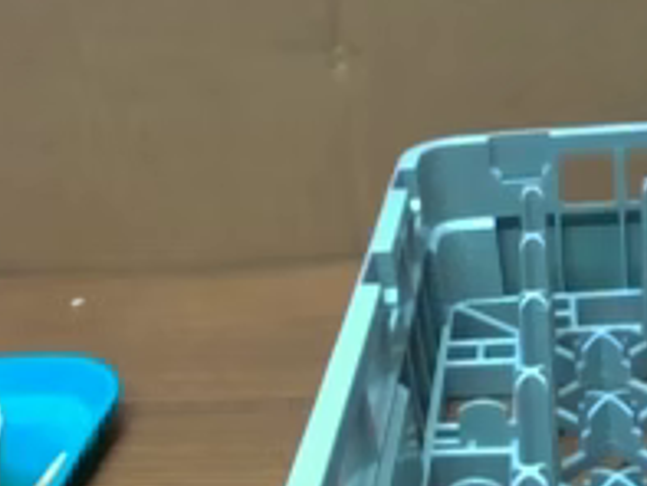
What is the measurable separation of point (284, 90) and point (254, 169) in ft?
0.17

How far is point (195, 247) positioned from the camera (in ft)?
2.23

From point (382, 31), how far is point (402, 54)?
17 millimetres

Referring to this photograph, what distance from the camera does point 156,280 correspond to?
670 mm

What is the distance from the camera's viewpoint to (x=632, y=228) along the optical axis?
50.4 cm

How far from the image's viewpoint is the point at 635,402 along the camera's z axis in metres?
0.44

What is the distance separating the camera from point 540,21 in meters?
0.57

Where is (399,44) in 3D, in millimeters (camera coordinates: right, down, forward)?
(44, -110, 598)

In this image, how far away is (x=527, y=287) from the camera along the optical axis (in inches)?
19.11

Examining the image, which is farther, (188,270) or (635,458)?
(188,270)

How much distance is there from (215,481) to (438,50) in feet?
0.89

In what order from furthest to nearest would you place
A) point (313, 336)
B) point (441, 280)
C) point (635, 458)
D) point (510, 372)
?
1. point (313, 336)
2. point (441, 280)
3. point (510, 372)
4. point (635, 458)

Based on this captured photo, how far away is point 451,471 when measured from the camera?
0.42m

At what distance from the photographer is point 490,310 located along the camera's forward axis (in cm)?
50.9

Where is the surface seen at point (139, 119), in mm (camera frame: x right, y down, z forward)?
(-106, -72, 653)

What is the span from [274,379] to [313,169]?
154 millimetres

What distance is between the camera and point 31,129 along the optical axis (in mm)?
673

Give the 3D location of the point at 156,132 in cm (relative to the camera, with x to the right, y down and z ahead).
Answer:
(-9.6, -6.5, 65.4)

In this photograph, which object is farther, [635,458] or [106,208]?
[106,208]

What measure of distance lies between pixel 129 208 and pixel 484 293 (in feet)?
0.85

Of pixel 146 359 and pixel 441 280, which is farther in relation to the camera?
pixel 146 359

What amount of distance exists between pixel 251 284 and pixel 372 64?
0.489ft

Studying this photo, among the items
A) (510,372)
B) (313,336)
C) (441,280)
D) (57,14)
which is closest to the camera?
(510,372)
